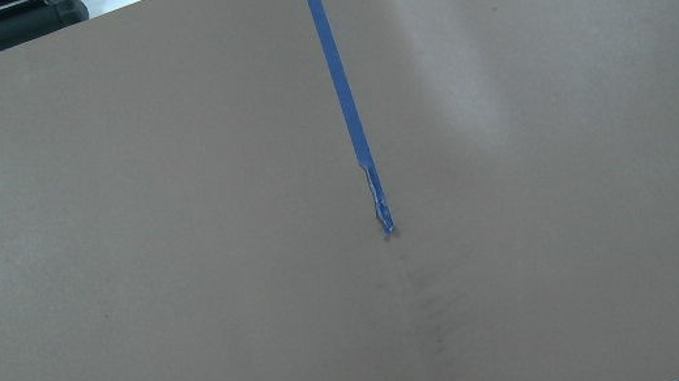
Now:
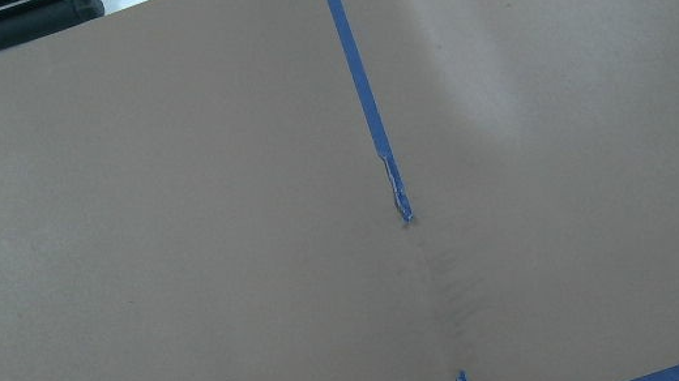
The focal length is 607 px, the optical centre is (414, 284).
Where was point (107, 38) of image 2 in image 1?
[86, 44]
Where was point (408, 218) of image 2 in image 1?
[389, 230]
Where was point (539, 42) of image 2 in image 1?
[526, 46]
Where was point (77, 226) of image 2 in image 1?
[53, 238]
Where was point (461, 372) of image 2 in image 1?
out of view
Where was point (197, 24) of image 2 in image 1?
[176, 29]
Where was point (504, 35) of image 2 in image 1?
[490, 40]
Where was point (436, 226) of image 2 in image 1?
[418, 238]
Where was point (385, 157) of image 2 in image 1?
[367, 166]
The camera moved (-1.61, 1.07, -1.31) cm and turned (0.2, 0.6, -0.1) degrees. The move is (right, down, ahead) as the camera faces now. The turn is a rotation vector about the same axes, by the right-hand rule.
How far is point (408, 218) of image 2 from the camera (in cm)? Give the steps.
Match in image 1: (389, 230)
Lens distortion: small
Without the rotation = (389, 230) rotated by (-0.2, -0.6, 0.1) degrees = (383, 232)
Parallax in x = 383 - 408 = -25 px
Pixels from centre = 383 - 414 = -31 px
Depth = (focal length × move right - pixels from centre × move ahead) / parallax = (607 × (-1.61) - (-31) × (-1.31)) / (-25) = (-977.27 - 40.61) / (-25) = -1017.88 / (-25) = 40.7 cm
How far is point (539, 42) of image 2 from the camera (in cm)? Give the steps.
Match in image 1: (526, 46)
Lens distortion: small
Without the rotation = (526, 46) rotated by (-0.2, -0.6, 0.1) degrees = (520, 49)
Parallax in x = 520 - 539 = -19 px
Pixels from centre = 520 - 414 = 106 px
Depth = (focal length × move right - pixels from centre × move ahead) / parallax = (607 × (-1.61) - 106 × (-1.31)) / (-19) = (-977.27 - (-138.86)) / (-19) = -838.41 / (-19) = 44.1 cm
